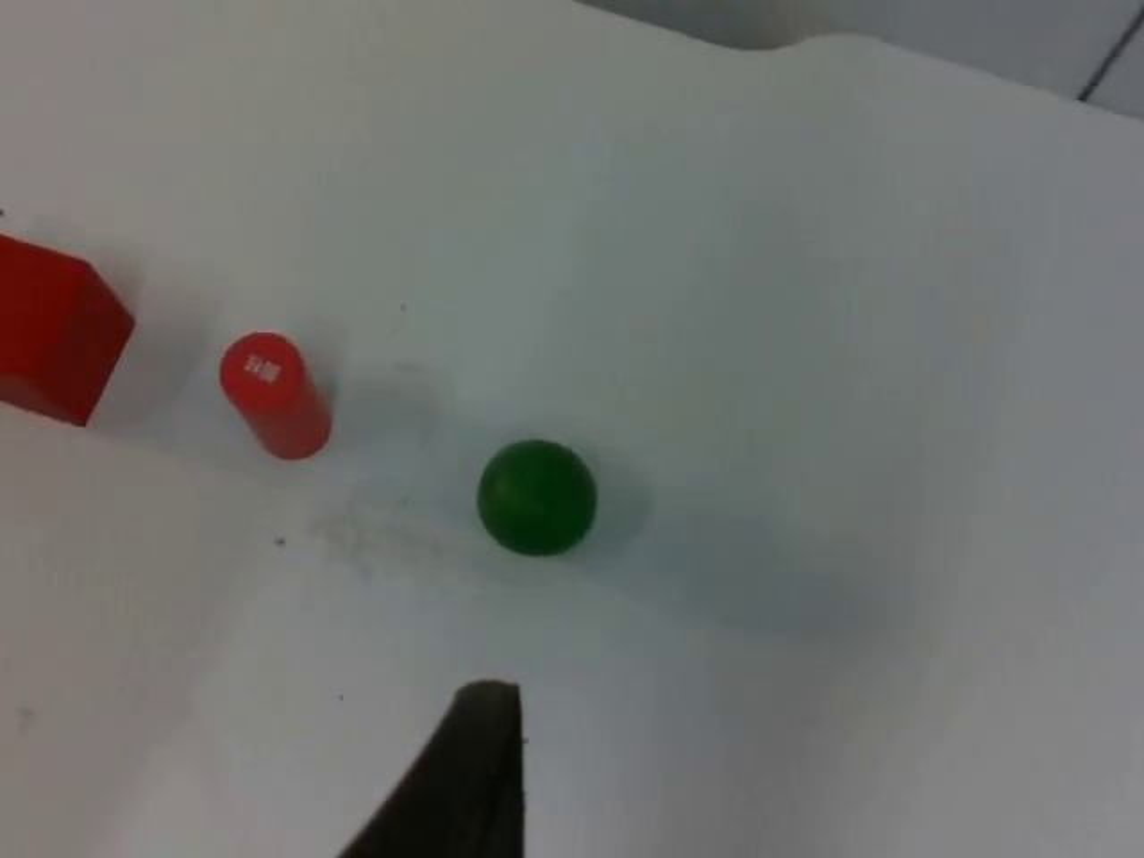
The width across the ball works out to 4.3 centimeters.
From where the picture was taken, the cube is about 38.7 centimeters away.
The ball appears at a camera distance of 39.0 centimeters.
